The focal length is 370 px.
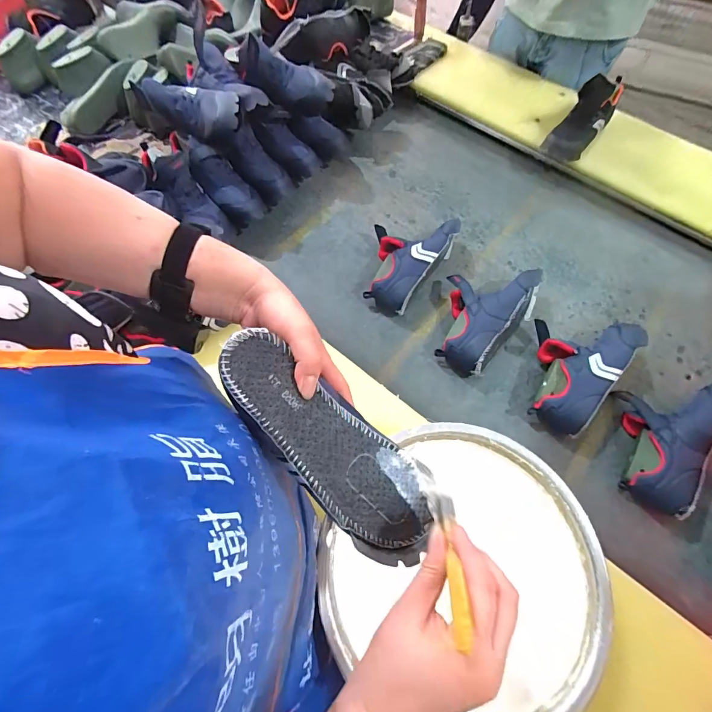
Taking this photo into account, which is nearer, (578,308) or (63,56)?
(578,308)

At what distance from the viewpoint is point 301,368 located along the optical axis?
1.030ft

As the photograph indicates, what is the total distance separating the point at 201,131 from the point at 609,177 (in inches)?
36.71

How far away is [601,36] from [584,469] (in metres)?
1.04

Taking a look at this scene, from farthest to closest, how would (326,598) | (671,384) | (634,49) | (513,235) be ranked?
(634,49) > (513,235) > (671,384) > (326,598)

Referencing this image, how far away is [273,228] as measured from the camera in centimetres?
85.8

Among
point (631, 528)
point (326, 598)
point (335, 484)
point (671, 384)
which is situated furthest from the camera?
point (671, 384)

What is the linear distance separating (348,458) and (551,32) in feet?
3.88

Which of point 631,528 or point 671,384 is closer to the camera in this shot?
point 631,528

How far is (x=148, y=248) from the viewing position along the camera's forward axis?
32.0 centimetres

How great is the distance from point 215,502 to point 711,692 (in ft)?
2.29

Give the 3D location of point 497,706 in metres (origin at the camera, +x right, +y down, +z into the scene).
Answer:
(0.153, 0.380, 0.405)

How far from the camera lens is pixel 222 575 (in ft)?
0.60

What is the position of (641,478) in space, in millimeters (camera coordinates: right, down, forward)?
(456, 196, 598)

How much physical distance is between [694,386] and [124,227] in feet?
3.11

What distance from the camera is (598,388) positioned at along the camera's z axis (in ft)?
2.03

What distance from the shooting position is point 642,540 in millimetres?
598

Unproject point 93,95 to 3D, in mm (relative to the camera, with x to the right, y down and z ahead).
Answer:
(-606, -604, 864)

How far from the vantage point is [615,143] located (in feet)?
3.02

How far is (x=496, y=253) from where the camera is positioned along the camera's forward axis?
2.718 feet

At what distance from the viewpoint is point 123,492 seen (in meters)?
0.16

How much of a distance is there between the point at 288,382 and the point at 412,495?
152mm

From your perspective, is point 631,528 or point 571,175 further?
point 571,175
